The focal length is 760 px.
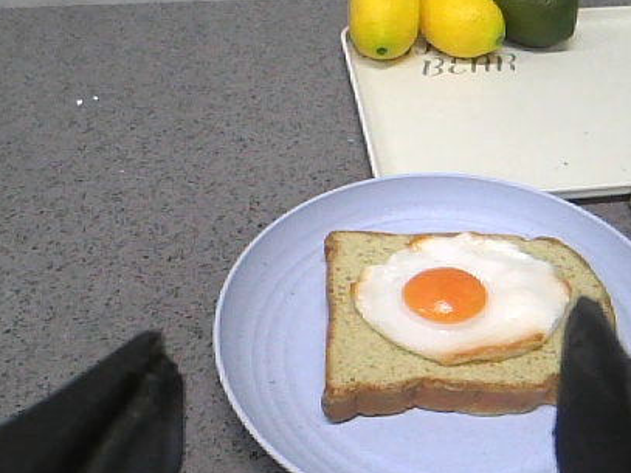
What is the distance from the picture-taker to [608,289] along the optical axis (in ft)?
1.273

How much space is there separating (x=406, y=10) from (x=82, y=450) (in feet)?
1.825

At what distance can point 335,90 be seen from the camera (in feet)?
1.952

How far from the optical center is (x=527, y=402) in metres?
0.340

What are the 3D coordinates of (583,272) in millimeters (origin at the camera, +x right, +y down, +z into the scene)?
(139, 19, 386)

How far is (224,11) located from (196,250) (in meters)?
0.339

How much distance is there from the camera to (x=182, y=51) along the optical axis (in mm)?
652

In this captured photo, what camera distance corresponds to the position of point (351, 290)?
1.238 feet

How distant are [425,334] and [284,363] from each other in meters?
0.071

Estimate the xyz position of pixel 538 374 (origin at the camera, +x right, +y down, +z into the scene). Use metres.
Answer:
(0.101, 0.063, 0.339)

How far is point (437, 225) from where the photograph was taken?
1.438ft

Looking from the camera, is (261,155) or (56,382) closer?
(56,382)

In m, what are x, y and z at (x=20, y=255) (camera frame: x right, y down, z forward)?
(-0.167, 0.010, 0.456)

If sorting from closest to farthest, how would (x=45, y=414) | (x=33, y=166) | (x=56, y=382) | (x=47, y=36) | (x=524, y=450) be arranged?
(x=45, y=414)
(x=524, y=450)
(x=56, y=382)
(x=33, y=166)
(x=47, y=36)

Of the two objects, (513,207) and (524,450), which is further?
(513,207)

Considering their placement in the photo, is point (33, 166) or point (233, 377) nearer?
point (233, 377)

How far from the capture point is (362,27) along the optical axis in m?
0.601

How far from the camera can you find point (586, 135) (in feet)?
1.733

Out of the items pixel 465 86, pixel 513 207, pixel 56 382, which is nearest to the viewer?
pixel 56 382

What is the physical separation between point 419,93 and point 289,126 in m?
0.107

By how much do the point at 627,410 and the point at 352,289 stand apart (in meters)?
0.288

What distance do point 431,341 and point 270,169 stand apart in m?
0.210

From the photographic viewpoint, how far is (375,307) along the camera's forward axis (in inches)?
14.38
